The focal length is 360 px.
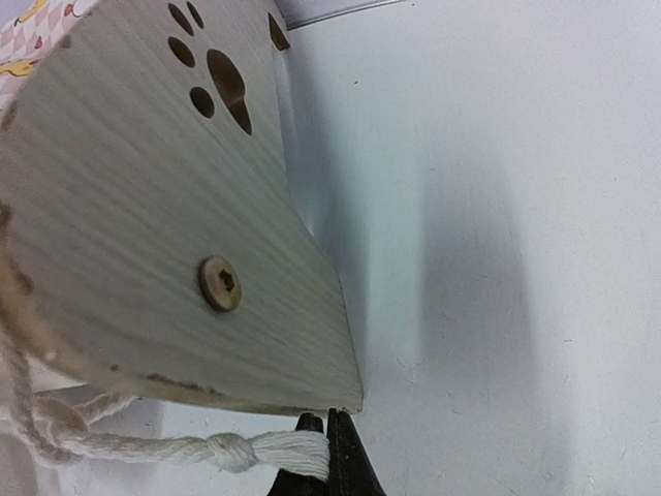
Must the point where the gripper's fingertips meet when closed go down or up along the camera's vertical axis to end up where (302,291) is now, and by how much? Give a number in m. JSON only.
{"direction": "up", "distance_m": 0.036}

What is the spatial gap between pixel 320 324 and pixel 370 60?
223 mm

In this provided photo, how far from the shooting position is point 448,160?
0.185 metres

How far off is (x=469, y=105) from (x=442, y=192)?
70mm

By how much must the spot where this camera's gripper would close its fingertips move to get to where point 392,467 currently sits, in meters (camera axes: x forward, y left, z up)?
(0.031, -0.028, -0.039)

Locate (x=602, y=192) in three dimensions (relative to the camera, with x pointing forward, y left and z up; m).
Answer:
(0.141, -0.143, 0.029)

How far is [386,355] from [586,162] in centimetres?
14.7

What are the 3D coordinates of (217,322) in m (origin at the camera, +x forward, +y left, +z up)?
(0.077, 0.024, -0.017)

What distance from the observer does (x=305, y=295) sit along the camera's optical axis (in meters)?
0.128

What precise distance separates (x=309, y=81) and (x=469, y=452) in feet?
0.916

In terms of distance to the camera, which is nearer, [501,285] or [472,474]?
[472,474]

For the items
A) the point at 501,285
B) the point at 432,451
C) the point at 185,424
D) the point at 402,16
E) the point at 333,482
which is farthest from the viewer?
the point at 402,16

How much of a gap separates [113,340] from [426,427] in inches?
4.90

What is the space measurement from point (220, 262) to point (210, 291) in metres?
0.011

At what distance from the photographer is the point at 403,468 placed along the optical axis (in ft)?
0.406

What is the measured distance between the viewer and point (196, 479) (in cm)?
15.1

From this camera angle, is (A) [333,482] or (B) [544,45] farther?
(B) [544,45]

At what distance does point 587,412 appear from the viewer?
105 millimetres

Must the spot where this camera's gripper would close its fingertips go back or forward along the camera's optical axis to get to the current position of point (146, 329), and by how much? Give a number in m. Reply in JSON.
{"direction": "back", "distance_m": 0.037}

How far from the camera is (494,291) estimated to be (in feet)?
0.474

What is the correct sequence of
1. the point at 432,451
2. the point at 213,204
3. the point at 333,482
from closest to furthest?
the point at 333,482, the point at 213,204, the point at 432,451

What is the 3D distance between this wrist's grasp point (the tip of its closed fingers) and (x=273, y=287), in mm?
45

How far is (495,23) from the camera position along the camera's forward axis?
0.758ft

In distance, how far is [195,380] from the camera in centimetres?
6.4

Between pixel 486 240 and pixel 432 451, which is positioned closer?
pixel 432 451

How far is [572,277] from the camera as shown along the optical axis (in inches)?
5.20

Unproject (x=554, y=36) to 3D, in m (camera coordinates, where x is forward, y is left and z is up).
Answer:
(0.202, -0.180, 0.165)
